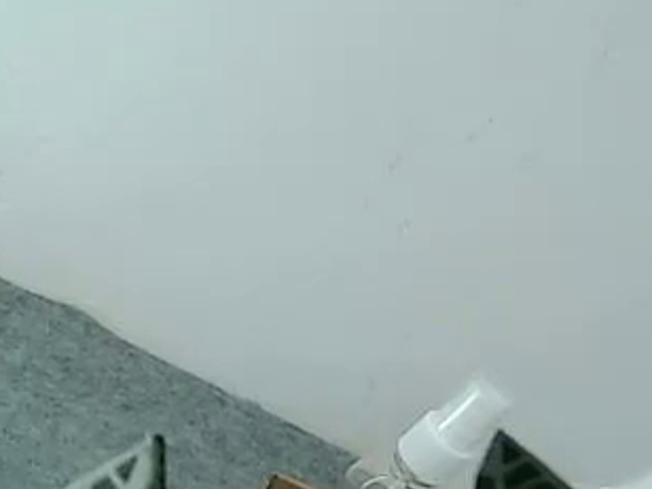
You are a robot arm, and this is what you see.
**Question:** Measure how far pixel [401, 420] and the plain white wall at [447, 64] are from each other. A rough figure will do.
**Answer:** approx. 202 millimetres

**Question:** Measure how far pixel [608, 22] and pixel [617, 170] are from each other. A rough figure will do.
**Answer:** approx. 68 millimetres

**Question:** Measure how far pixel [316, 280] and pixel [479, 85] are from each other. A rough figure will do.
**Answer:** approx. 133 millimetres

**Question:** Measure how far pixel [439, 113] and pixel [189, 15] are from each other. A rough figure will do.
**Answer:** approx. 126 millimetres

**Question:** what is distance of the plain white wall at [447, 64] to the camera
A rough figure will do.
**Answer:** approx. 447 millimetres

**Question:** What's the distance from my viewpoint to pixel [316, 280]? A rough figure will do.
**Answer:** approx. 510 millimetres

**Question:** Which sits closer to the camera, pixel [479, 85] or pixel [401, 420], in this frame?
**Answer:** pixel [479, 85]

